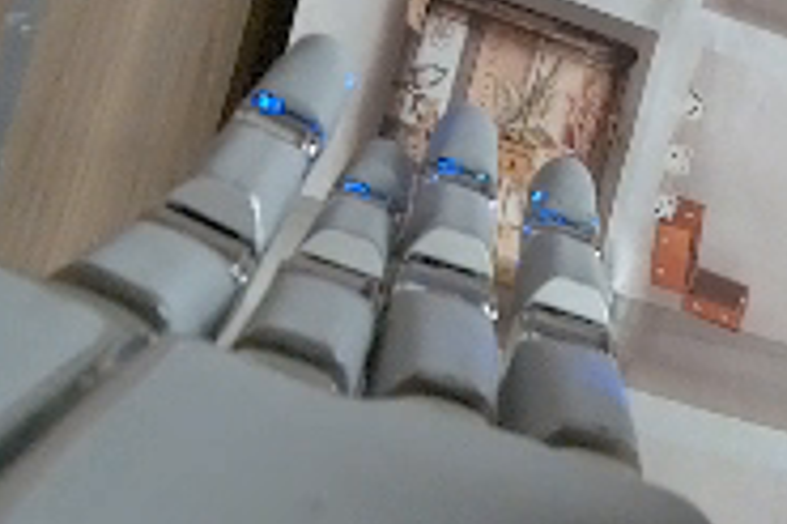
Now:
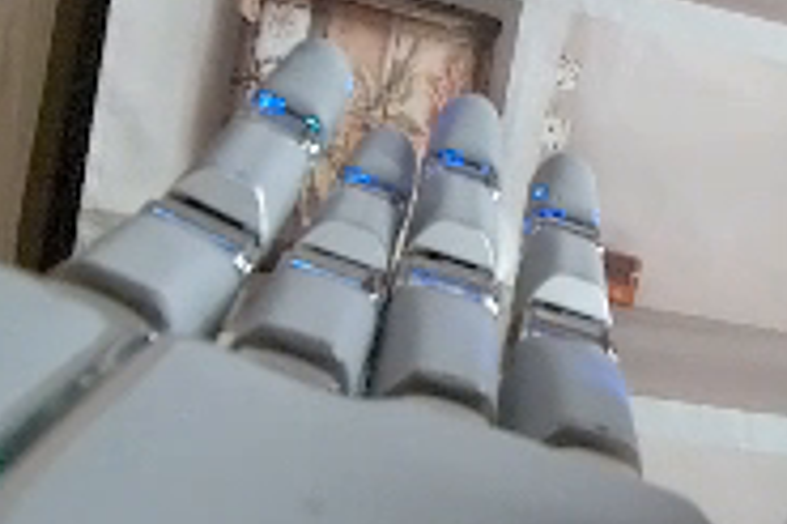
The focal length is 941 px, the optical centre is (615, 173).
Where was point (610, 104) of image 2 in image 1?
[732, 137]
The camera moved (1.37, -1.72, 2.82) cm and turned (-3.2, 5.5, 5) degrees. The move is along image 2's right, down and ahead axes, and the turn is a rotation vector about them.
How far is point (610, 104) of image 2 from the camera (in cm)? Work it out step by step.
In image 1: (732, 137)
Lens distortion: small
Without the rotation = (732, 137) rotated by (3.2, -5.5, -5) degrees = (636, 79)
Shift in x = 636 - 610 = 26 px
Pixels from centre = 636 - 615 = 21 px
Depth = (focal length * move right - pixels from centre * move ahead) / shift = (941 * 1.37 - 21 * 2.82) / 26 = (1289.17 - 59.22) / 26 = 1229.95 / 26 = 47.3 cm
